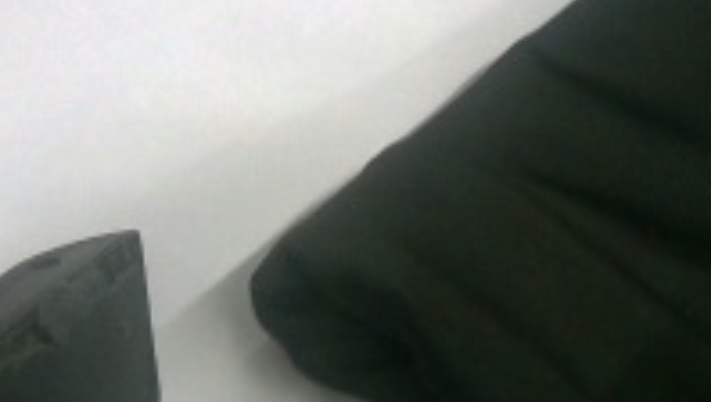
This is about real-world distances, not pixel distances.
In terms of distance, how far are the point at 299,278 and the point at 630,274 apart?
67 mm

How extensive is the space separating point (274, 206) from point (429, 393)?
0.049 metres

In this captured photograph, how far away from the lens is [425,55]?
18.9 cm

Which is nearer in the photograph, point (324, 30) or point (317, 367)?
point (317, 367)

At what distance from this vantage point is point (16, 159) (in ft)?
0.507

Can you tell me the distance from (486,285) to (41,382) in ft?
0.311

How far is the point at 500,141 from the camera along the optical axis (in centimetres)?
17.0

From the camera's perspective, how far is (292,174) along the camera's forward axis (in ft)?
0.539

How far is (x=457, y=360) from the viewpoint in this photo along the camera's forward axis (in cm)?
13.8

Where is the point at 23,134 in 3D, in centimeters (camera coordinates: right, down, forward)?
(-6.2, -1.2, 15.8)

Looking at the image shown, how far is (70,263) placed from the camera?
78 millimetres

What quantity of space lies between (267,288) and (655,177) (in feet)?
0.294

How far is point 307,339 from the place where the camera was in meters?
0.140

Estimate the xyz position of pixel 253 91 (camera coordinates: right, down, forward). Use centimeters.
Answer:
(-2.1, -2.3, 17.4)

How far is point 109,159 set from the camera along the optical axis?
0.519 feet

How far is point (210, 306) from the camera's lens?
0.146 meters

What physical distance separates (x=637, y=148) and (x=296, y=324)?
8.8 cm

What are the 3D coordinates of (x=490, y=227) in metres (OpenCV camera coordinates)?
(0.027, 0.005, 0.155)

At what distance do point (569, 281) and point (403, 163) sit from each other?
42mm

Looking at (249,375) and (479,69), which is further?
(479,69)
